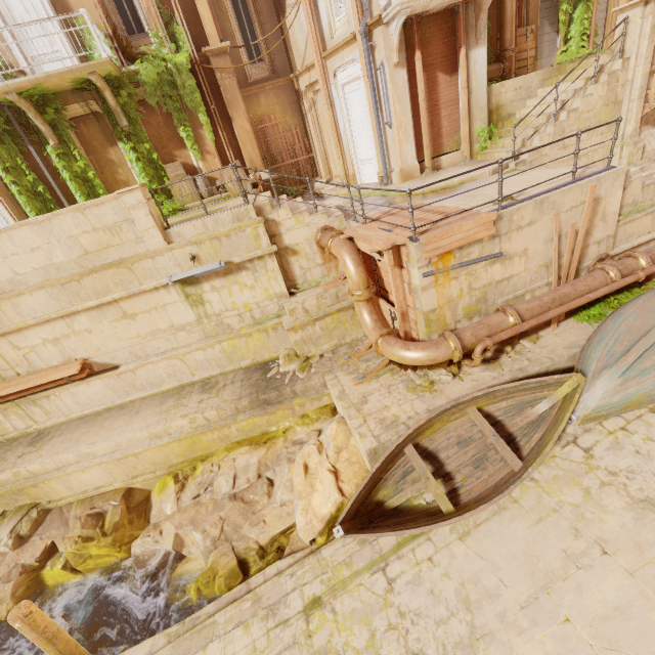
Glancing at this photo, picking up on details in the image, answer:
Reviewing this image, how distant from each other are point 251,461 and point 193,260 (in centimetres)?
570

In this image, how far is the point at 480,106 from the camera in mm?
11094

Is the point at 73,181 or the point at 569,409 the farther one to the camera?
the point at 73,181

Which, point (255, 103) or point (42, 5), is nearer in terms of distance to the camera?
point (42, 5)

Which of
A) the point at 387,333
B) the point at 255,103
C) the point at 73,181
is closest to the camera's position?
the point at 387,333

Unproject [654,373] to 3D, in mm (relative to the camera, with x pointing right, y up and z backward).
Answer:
(5991, -834, -6000)

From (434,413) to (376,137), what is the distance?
9.64m

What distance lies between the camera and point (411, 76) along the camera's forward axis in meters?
10.6

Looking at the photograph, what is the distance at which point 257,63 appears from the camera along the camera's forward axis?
13.8 meters

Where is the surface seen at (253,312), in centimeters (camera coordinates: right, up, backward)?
(-226, 45, -996)

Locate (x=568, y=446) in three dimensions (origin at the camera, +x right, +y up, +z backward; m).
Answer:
(4.69, -2.32, -6.37)

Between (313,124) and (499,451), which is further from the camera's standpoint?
(313,124)

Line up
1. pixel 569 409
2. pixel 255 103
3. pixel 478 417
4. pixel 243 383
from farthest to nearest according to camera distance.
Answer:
pixel 255 103, pixel 243 383, pixel 478 417, pixel 569 409

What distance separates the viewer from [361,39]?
10.0 metres

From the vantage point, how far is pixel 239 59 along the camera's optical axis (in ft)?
44.1

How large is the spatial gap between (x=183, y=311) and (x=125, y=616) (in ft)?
26.9

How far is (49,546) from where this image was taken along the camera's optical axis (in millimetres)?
8773

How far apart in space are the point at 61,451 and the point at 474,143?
1633cm

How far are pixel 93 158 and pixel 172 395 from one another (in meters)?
9.28

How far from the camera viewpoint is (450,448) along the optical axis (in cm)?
704

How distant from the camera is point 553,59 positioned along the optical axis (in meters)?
14.6

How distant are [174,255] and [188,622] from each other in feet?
28.4

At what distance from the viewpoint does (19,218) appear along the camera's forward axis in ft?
38.4
